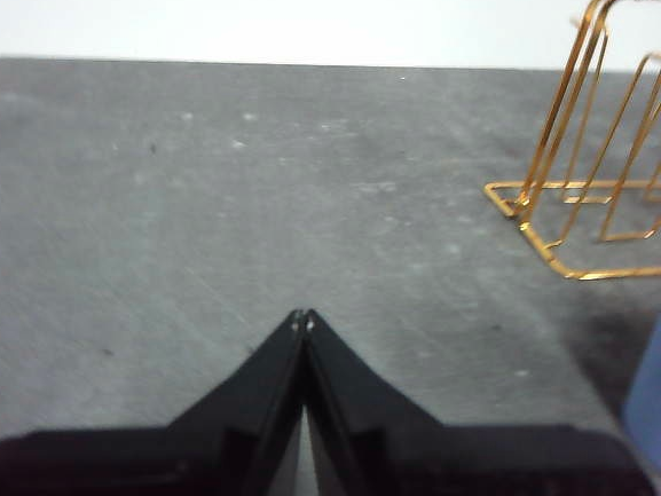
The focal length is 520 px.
Q: How far is the blue cup at (642, 412) from where the fingertips are in centimeters?
A: 21.2
